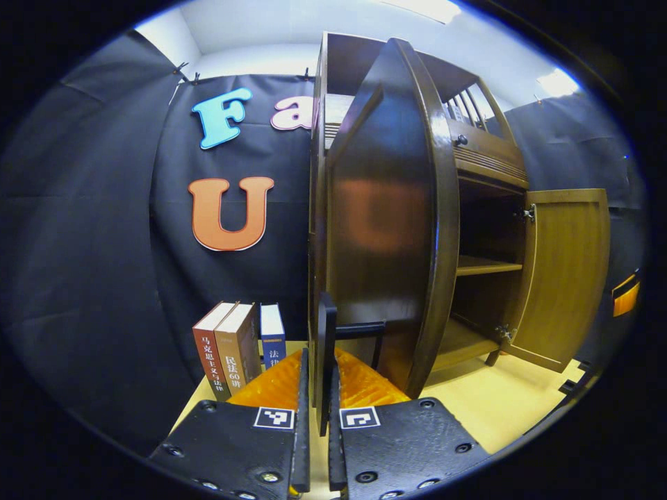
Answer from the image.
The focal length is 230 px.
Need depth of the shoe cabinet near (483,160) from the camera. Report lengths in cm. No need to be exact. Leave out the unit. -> 37
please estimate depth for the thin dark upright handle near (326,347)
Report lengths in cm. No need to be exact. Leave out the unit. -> 11
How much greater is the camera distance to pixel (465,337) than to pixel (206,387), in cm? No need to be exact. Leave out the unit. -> 19
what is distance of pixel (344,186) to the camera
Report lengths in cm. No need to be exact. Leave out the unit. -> 25
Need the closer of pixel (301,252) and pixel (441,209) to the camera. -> pixel (441,209)
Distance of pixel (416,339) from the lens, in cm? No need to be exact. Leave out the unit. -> 11
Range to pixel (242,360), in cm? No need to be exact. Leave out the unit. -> 32
